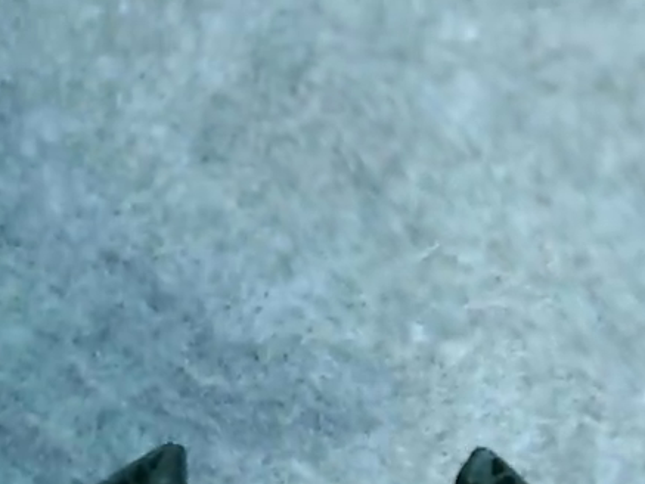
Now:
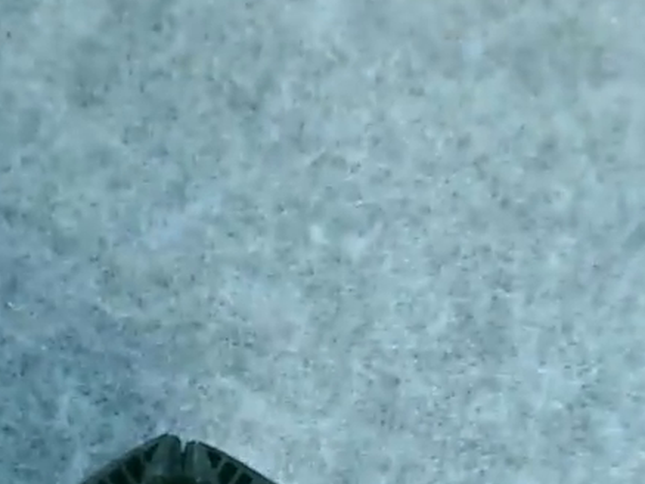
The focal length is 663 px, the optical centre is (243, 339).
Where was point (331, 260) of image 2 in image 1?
[425, 359]
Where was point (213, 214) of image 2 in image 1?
[315, 294]
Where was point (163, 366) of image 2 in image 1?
[239, 441]
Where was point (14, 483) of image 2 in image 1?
out of view
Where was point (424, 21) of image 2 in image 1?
[563, 126]
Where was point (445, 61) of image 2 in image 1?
[576, 171]
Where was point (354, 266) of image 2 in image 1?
[447, 368]
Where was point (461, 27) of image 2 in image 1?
[599, 138]
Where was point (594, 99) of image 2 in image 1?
out of view
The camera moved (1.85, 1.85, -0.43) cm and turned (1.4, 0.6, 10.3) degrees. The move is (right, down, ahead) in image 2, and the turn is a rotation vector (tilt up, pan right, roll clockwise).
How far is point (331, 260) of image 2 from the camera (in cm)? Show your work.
In image 1: (425, 359)
Lens distortion: small
Corrected for the turn = (425, 359) rotated by (-1.4, -0.6, -10.3) degrees = (420, 343)
Parallax in x = 420 - 331 = 89 px
Pixels from centre = 420 - 243 = 177 px
Depth = (focal length * move right - pixels from centre * move ahead) / parallax = (663 * 1.85 - 177 * (-0.43)) / 89 = (1226.55 - (-76.11)) / 89 = 1302.66 / 89 = 14.6 cm
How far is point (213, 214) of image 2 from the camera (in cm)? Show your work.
In image 1: (315, 294)
Lens distortion: small
Corrected for the turn = (315, 294) rotated by (-1.4, -0.6, -10.3) degrees = (300, 299)
Parallax in x = 300 - 213 = 87 px
Pixels from centre = 300 - 243 = 57 px
Depth = (focal length * move right - pixels from centre * move ahead) / parallax = (663 * 1.85 - 57 * (-0.43)) / 87 = (1226.55 - (-24.51)) / 87 = 1251.06 / 87 = 14.4 cm
